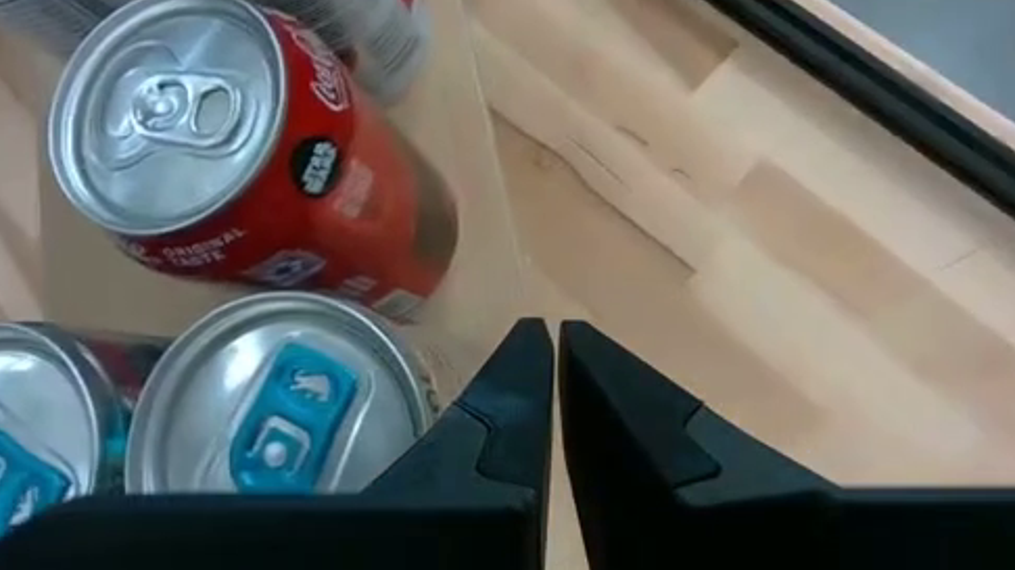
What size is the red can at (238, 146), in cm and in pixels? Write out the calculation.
Actual span: about 12.1 cm
Endpoints: (59, 87), (455, 219)
Span in the image = sqrt((455 - 59)^2 + (219 - 87)^2) = 417 px
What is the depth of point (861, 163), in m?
0.369
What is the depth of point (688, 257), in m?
0.377
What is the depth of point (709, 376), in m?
0.361
